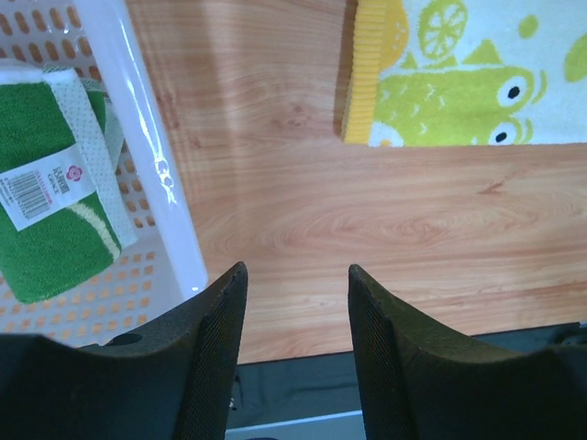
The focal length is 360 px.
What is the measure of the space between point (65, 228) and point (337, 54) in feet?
0.670

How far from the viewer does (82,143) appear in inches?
8.00

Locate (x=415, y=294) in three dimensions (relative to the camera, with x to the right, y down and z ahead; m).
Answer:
(0.125, 0.077, 0.383)

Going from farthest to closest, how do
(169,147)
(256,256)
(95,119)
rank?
(256,256)
(95,119)
(169,147)

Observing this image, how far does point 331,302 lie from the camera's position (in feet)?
1.218

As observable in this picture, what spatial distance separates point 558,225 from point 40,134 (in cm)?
43.9

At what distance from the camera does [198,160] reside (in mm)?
269

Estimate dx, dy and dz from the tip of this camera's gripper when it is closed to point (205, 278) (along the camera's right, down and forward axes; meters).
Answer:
(-0.051, 0.010, 0.050)

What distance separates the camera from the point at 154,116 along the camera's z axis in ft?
0.488

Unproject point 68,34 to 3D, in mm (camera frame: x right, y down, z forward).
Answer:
(-140, -114, 213)

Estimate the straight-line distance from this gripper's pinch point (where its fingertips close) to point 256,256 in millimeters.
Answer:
180

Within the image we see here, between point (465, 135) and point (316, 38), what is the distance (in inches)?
5.37

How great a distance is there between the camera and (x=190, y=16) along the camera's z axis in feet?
0.720

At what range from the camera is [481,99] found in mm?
270

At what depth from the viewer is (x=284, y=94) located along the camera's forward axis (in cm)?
25.3

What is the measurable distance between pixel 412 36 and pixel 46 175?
0.236 meters

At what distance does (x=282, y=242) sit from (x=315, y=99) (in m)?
0.127

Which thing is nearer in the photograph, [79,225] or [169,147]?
[169,147]

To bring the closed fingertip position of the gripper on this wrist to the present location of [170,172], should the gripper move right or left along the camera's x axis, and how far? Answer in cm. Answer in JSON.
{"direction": "left", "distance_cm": 5.8}

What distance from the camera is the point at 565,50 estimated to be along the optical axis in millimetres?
260

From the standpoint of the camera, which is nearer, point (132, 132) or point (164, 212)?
point (132, 132)

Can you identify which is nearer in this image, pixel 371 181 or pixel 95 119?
pixel 95 119

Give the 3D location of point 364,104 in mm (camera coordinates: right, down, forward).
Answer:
(45, -82, 247)

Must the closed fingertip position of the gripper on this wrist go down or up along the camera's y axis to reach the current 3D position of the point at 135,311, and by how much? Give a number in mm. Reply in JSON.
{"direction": "down", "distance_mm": 42}

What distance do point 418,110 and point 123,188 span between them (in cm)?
22.4

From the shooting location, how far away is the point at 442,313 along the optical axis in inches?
16.02

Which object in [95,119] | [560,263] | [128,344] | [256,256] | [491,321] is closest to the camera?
[128,344]
